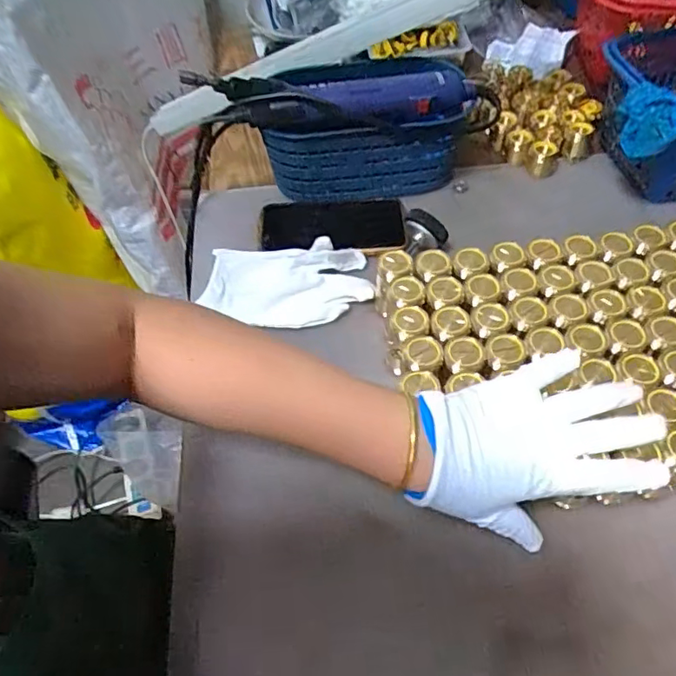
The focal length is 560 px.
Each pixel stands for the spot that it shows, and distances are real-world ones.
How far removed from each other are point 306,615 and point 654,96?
0.53 m

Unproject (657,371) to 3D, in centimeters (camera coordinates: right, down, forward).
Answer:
(23.7, 2.5, 41.7)

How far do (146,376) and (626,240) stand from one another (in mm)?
410

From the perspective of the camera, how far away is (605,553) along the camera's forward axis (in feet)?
1.31

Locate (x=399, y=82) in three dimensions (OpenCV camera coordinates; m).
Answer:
(0.061, -0.254, 0.561)

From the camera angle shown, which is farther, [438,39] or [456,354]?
[438,39]

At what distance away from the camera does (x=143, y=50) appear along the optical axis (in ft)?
2.60

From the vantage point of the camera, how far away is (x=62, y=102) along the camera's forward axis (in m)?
0.67

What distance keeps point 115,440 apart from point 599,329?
82.7cm

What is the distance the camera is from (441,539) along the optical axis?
40.2 cm

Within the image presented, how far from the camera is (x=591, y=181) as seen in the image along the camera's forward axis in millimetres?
629

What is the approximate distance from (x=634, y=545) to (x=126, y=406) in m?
0.93

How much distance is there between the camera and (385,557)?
15.76 inches

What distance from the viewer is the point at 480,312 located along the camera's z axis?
455mm

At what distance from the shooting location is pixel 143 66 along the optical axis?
0.82 m

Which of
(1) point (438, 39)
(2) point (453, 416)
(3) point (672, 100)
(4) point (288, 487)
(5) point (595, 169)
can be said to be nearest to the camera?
(2) point (453, 416)

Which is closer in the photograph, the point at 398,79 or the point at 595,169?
the point at 398,79

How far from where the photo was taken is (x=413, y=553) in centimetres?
39.9

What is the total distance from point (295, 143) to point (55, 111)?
316 mm

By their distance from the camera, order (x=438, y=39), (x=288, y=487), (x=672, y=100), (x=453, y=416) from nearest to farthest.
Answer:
(x=453, y=416), (x=288, y=487), (x=672, y=100), (x=438, y=39)

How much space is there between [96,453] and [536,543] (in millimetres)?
897

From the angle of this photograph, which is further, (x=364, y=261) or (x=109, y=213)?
(x=109, y=213)

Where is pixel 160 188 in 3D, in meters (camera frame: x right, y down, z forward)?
(-0.259, -0.219, 0.820)
